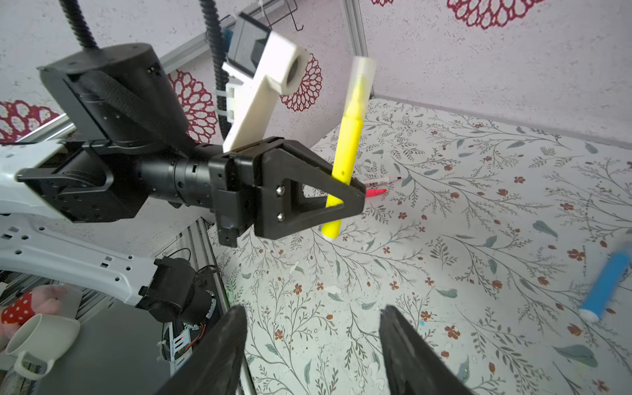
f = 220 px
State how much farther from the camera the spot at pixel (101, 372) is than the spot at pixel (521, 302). 174 millimetres.
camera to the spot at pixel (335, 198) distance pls 170 millimetres.
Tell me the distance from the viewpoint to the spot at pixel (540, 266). 314 millimetres.
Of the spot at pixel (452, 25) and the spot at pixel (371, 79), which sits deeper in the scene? The spot at pixel (452, 25).
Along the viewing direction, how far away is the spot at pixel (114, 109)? 149 millimetres.
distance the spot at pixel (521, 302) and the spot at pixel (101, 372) 787 millimetres.
